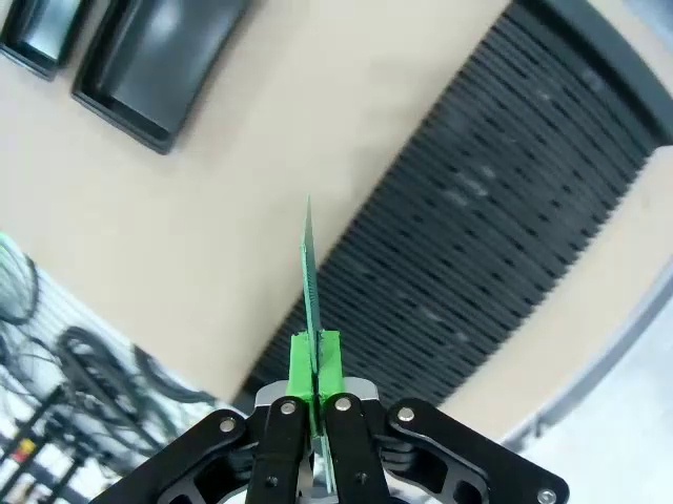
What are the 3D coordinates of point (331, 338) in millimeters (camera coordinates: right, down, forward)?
(-3, 29, 141)

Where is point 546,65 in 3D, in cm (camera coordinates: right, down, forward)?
(16.0, -15.2, 23.7)

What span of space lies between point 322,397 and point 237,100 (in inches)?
10.43

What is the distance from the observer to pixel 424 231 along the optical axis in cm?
29.8

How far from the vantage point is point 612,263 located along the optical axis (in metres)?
0.303

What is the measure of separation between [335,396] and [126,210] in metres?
0.331

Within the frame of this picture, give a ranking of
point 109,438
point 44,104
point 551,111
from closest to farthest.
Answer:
point 551,111, point 44,104, point 109,438

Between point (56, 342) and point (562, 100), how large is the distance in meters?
0.889

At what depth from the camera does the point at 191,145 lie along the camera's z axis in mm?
311

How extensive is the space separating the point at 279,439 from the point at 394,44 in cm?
28.4

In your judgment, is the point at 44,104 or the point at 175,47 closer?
the point at 175,47

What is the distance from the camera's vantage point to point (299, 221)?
1.072 feet

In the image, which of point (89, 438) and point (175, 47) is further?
point (89, 438)

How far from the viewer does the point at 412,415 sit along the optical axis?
0.318 feet

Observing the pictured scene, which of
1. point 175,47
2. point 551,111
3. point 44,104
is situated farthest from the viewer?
point 44,104

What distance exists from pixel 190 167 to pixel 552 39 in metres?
0.323

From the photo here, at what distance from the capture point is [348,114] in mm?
289

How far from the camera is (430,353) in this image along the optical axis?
0.339 metres

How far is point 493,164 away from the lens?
0.272 m

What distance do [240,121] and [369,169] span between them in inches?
4.61

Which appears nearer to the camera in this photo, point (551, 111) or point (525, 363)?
point (551, 111)

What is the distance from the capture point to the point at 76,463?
0.699m

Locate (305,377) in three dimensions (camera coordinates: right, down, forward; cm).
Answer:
(-1.1, 3.8, 12.1)
